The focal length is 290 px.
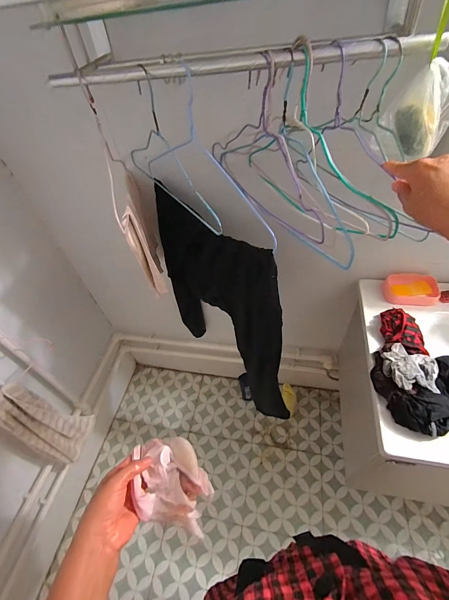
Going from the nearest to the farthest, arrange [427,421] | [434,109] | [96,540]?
[96,540] < [434,109] < [427,421]

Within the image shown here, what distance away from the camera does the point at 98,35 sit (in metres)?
0.550

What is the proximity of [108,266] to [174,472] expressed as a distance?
99.6cm

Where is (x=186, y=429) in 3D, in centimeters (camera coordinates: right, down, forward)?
(-18.2, 61.0, 136.3)

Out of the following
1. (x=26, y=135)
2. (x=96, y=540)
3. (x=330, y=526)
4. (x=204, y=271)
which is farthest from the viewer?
(x=330, y=526)

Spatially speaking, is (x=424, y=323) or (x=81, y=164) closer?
(x=424, y=323)

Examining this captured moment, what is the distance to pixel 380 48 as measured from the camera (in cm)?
37.6

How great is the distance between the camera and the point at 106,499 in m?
0.345

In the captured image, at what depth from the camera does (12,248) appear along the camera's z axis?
86.8 centimetres

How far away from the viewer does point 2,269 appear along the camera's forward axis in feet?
2.746

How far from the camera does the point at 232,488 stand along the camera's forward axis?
46.61 inches

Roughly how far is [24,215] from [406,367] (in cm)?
112.8

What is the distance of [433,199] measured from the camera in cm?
29.8

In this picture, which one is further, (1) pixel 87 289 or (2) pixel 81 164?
(1) pixel 87 289

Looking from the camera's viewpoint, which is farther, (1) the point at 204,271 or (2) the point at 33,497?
(2) the point at 33,497

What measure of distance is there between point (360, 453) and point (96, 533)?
89.4 cm

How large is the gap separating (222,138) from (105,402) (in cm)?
119.7

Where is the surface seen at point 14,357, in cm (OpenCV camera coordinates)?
(-64.7, 17.7, 88.8)

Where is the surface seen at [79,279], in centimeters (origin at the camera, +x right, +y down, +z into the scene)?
(-58.2, -8.4, 115.9)

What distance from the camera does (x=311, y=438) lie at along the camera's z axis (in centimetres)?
127.6

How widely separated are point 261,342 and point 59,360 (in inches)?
31.43

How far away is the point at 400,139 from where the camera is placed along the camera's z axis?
427 millimetres

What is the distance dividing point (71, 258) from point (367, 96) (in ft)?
3.464
